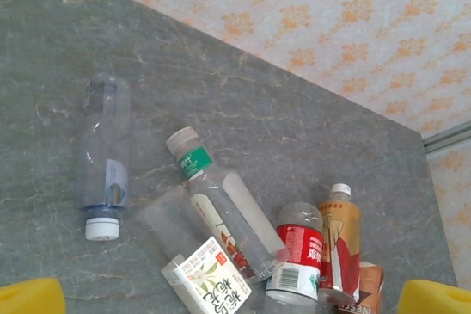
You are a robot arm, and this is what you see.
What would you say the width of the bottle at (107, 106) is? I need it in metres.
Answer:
I'd estimate 0.052 metres.
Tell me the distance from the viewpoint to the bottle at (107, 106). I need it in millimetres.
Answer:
It's 364 millimetres away.
